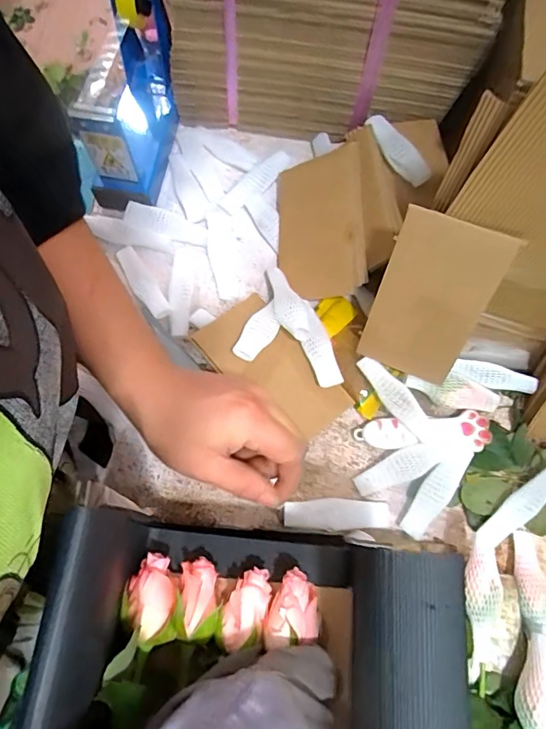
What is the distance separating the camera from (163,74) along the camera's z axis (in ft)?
1.580

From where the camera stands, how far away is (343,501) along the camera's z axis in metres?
0.402

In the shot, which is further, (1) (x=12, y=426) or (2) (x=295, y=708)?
(2) (x=295, y=708)

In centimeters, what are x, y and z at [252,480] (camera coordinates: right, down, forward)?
(-1.3, 7.2, 28.9)

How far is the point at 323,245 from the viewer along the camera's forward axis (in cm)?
45.4

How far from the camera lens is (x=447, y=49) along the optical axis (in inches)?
16.45

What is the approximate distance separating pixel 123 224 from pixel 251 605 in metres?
0.382

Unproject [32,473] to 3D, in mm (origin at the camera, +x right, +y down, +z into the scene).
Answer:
(-88, 40, 168)

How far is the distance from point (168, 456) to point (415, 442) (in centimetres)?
22.8

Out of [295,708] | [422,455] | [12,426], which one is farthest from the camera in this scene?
[422,455]

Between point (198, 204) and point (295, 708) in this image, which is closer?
point (295, 708)

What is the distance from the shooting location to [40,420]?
172 millimetres

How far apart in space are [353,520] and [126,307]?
0.253m

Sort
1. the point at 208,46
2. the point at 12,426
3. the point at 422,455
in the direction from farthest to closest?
1. the point at 208,46
2. the point at 422,455
3. the point at 12,426

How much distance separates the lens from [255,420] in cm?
27.2

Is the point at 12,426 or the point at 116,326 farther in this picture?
the point at 116,326

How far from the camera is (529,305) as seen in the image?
1.252 ft

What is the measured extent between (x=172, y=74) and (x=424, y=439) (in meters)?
0.440

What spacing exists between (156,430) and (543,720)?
31.5cm

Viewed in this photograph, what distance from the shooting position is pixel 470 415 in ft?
1.375

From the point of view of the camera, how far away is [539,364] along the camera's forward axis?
0.420 meters

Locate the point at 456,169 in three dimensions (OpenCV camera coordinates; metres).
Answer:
(0.129, -0.137, 0.330)

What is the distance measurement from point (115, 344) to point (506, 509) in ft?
1.136
